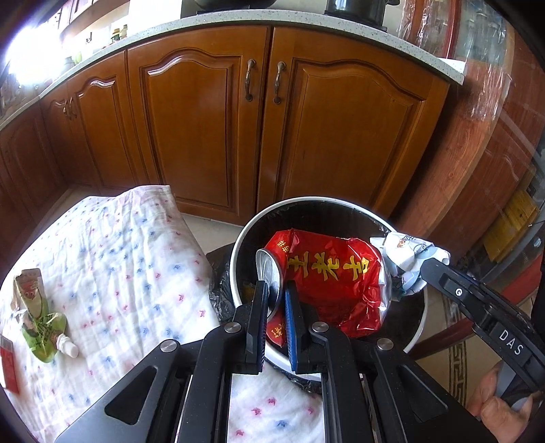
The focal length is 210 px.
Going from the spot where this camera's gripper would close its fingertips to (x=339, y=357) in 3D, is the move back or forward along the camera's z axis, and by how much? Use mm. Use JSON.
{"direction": "back", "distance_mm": 70}

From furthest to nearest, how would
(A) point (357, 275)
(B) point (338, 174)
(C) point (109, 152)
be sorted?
(C) point (109, 152)
(B) point (338, 174)
(A) point (357, 275)

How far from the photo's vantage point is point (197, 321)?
0.557ft

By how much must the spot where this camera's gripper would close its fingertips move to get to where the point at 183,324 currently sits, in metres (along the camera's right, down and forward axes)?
(-0.081, 0.049, 0.035)

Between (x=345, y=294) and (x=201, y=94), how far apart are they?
1.838 ft

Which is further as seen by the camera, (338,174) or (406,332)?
(338,174)

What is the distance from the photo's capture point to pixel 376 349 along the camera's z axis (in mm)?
63

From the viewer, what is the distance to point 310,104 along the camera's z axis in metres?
0.386

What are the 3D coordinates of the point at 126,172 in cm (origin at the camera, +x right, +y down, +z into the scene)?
(-61.8, -24.0, 71.4)

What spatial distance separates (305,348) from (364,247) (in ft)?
0.295

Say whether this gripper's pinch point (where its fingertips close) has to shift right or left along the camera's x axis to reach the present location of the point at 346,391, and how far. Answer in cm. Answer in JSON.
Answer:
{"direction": "right", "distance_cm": 2.1}

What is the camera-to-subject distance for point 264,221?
207 mm

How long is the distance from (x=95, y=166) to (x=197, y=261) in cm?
100.8

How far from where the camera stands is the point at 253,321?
8.3 centimetres

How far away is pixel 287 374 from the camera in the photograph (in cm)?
14.0

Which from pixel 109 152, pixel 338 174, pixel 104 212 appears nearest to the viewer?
pixel 104 212

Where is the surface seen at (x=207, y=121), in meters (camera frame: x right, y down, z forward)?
(-0.180, -0.293, 0.504)

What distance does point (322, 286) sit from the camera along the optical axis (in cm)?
12.3

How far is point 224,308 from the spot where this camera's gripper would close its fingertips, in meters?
0.058

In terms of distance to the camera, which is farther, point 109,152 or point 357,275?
point 109,152

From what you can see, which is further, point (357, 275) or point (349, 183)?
point (349, 183)

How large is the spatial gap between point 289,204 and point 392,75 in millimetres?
367

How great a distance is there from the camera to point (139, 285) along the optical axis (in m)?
0.181

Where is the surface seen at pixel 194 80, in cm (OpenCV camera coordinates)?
(-20.6, -38.5, 42.3)

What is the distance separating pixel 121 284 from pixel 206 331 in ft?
0.348

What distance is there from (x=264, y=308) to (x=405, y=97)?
47.2cm

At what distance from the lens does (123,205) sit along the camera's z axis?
0.798 feet
